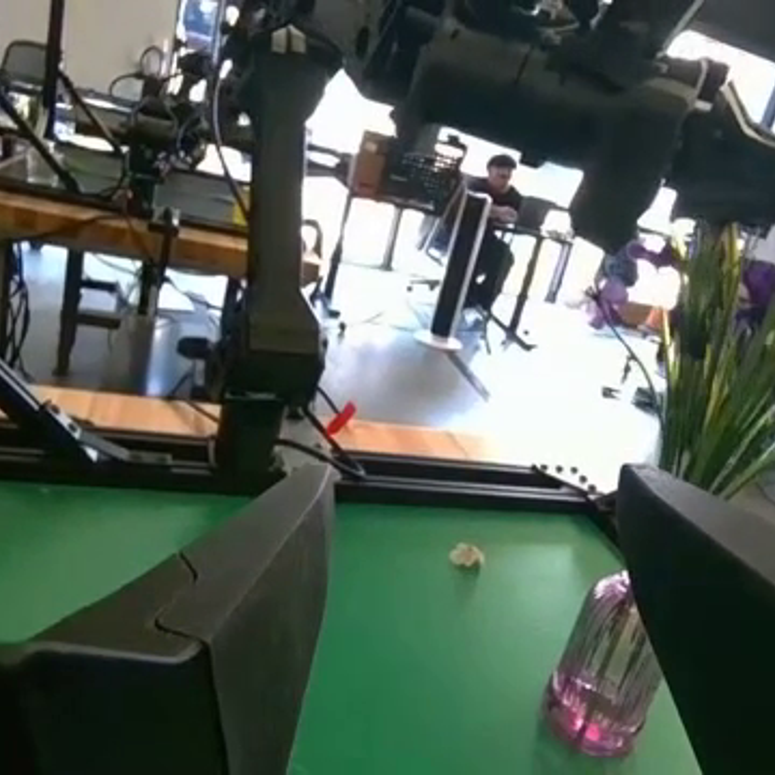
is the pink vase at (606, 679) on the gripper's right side yes
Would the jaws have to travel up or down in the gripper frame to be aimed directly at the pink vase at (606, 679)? down
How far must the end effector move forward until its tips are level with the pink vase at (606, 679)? roughly 0.242 metres
